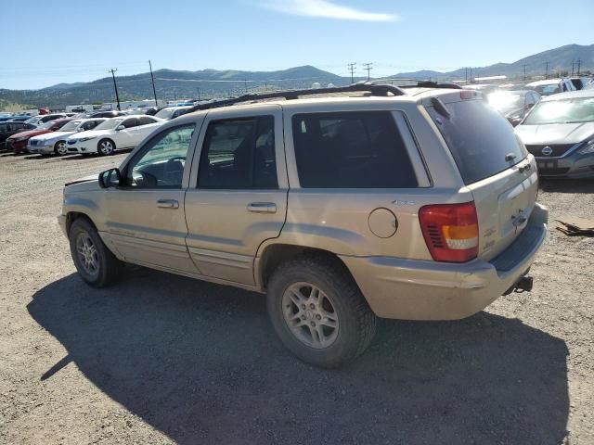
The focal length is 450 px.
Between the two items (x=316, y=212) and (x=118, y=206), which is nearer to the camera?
(x=316, y=212)

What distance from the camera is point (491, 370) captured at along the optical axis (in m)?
3.09

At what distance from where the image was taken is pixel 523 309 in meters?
3.88

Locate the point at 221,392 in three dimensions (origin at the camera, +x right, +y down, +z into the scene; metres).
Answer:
(-0.52, 1.16, 3.07)

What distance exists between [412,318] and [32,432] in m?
2.51

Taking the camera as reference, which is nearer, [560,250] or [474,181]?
[474,181]

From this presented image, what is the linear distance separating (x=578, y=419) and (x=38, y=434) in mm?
3243

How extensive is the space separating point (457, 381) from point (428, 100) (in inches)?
72.9

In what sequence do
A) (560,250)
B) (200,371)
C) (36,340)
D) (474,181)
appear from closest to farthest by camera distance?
(474,181) < (200,371) < (36,340) < (560,250)

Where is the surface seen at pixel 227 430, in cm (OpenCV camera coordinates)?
(-42, 125, 271)

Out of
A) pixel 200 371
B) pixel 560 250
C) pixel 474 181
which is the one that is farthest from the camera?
pixel 560 250

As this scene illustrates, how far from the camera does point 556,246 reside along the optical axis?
17.2 feet

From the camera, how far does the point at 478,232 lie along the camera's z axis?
8.75 feet

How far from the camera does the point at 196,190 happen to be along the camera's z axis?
372 centimetres

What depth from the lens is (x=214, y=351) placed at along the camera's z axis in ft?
11.7

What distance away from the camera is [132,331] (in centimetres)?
403

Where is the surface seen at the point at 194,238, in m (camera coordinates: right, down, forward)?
(-0.86, 0.14, 3.77)

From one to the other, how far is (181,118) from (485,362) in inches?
125

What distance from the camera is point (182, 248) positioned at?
391cm

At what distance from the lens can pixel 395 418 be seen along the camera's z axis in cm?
270

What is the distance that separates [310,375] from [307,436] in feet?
1.98

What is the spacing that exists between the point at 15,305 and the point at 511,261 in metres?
4.86
